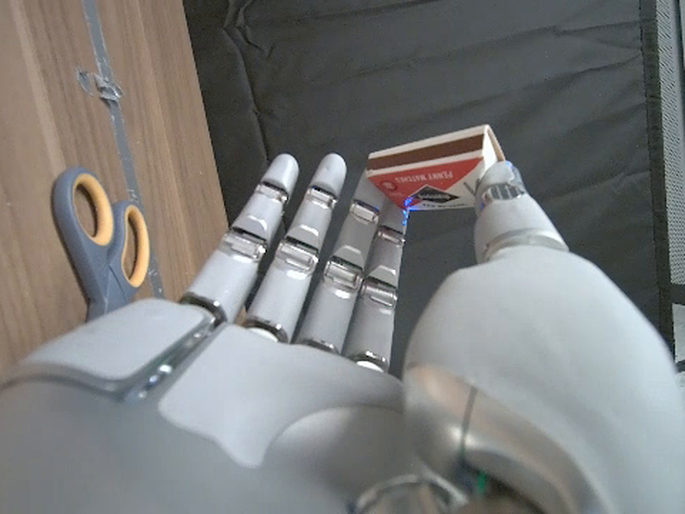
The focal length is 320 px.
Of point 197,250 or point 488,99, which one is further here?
point 488,99

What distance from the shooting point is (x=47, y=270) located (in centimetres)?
18.5

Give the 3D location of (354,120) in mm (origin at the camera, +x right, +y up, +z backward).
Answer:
(22, 221, -565)

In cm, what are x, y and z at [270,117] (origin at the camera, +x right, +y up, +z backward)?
(-12.1, 21.7, -55.1)

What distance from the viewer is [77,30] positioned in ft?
0.844

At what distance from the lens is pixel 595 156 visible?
616 millimetres

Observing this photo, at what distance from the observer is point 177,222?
0.362m

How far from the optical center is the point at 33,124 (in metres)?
0.198

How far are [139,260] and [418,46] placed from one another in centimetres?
54.8

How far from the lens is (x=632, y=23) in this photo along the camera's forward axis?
0.599 metres

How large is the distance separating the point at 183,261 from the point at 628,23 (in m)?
0.869

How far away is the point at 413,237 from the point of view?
23.33 inches

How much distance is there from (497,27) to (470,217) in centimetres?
31.6

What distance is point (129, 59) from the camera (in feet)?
1.076

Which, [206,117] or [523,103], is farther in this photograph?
[523,103]

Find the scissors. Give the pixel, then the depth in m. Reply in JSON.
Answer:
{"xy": [100, 234], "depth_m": 0.219}

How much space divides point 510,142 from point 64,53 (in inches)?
24.83

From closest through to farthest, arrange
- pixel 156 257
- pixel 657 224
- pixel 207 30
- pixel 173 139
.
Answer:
pixel 156 257 < pixel 173 139 < pixel 207 30 < pixel 657 224
